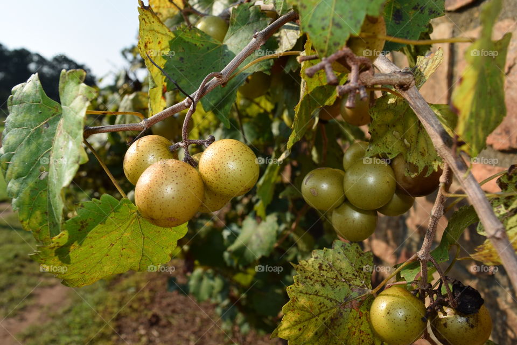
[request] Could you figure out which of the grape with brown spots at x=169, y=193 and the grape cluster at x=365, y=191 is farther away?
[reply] Of the pair the grape with brown spots at x=169, y=193 and the grape cluster at x=365, y=191, the one farther out is the grape cluster.
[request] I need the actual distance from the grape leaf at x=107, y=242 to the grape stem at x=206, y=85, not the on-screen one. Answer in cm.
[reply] From the grape leaf at x=107, y=242 to the grape stem at x=206, y=85 it is 7.2 cm.
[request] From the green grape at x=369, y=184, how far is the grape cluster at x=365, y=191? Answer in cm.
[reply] From the green grape at x=369, y=184 to the grape cluster at x=365, y=191 it is 0.3 cm.
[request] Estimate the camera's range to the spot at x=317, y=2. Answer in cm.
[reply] From where the picture was taken, the spot at x=317, y=2 is about 13.8 cm away.
